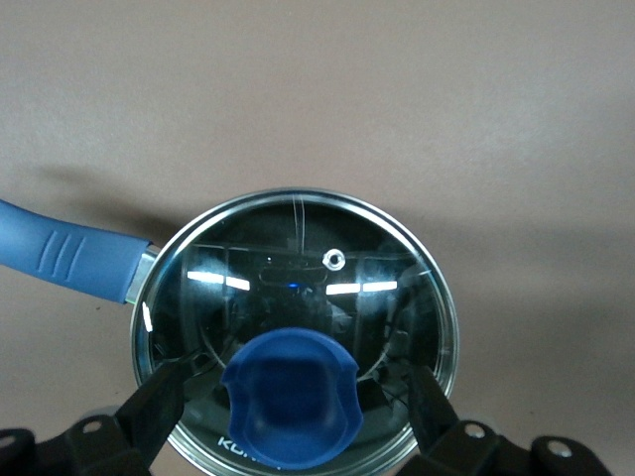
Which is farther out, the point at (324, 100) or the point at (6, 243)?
the point at (324, 100)
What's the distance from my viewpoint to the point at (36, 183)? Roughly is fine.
27 cm
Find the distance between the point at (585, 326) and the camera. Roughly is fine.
30 cm
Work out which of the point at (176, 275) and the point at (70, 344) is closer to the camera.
the point at (176, 275)
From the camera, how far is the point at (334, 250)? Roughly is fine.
19 cm
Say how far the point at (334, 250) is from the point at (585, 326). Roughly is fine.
23 cm
